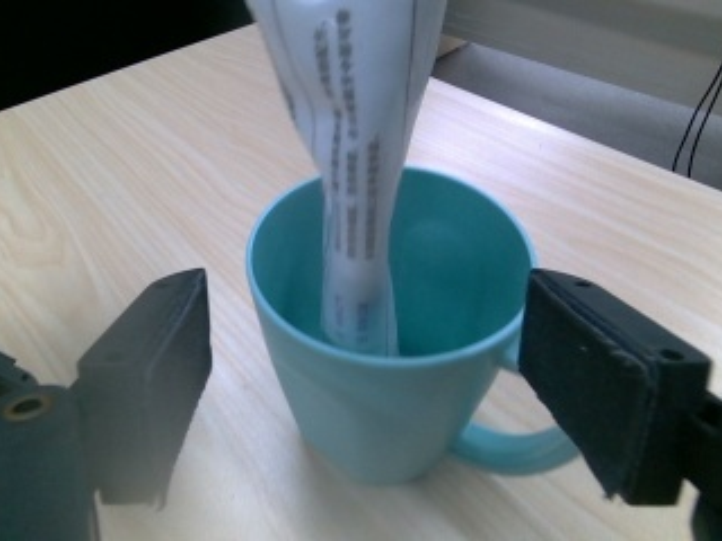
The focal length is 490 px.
1. Report the depth value at the surface at (716,436). (Unit: cm) A rough figure will do. Number only.
7
2. Estimate how far from the lens the surface at (296,442) is. (Unit: cm) A rough figure will do. Number only.
21
3. The surface at (641,109) further away than the surface at (84,113)? (Y/N)
Y
4. How far does the surface at (702,346) lie from the point of view of this shot in cm? A rough figure will do. Number only.
25
